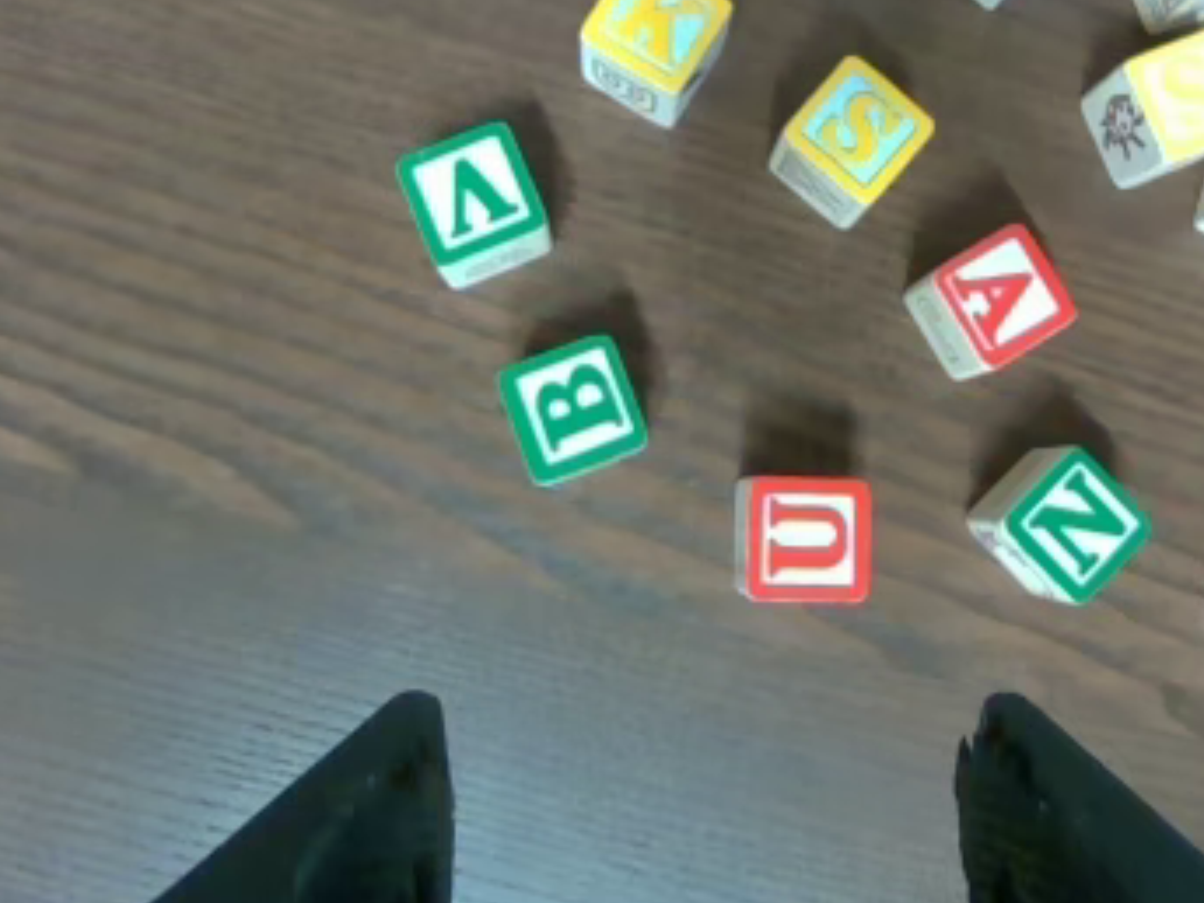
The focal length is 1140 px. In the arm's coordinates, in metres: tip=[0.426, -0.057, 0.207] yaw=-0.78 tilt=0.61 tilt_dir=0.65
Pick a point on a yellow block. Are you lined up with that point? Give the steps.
Yellow block: pixel (855, 131)
Where the gripper would land if lowered vertically: (611, 599)
Error right in the picture ≈ 0.059 m
Error up in the picture ≈ 0.121 m
Picture right, in the arm's axes = (cos(yaw), sin(yaw)) = (cos(-0.78), sin(-0.78)) = (0.711, -0.703)
Picture up, in the arm's axes = (-sin(yaw), cos(yaw)) = (0.703, 0.711)
Move = error right × picture right + error up × picture up = 0.059 × (0.711, -0.703) + 0.121 × (0.703, 0.711) = (0.127, 0.045) m
Target = tip + move = (0.426, -0.057) + (0.127, 0.045) = (0.553, -0.012) m
Length of the move = √(0.127² + 0.045²) = 0.135 m
Lined up (within 0.02 m)? 0.135 ≥ 0.02, so no
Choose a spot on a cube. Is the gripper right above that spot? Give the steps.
Cube: pixel (656, 29)
Where the gripper would land if lowered vertically: (611, 599)
Error right in the picture ≈ 0.006 m
Error up in the picture ≈ 0.146 m
Picture right, in the arm's axes = (cos(yaw), sin(yaw)) = (cos(-0.78), sin(-0.78)) = (0.711, -0.703)
Picture up, in the arm's axes = (-sin(yaw), cos(yaw)) = (0.703, 0.711)
Move = error right × picture right + error up × picture up = 0.006 × (0.711, -0.703) + 0.146 × (0.703, 0.711) = (0.107, 0.100) m
Target = tip + move = (0.426, -0.057) + (0.107, 0.100) = (0.533, 0.043) m
Length of the move = √(0.107² + 0.100²) = 0.146 m
Lined up (within 0.02 m)? 0.146 ≥ 0.02, so no
